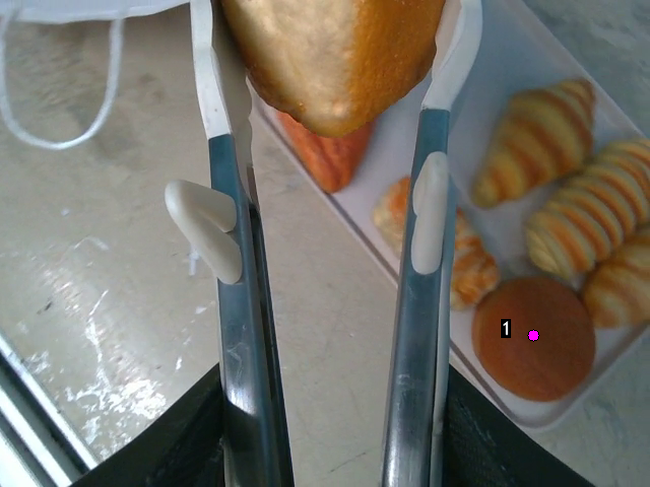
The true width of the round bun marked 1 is 8.9 cm.
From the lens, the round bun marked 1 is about 29.1 cm away.
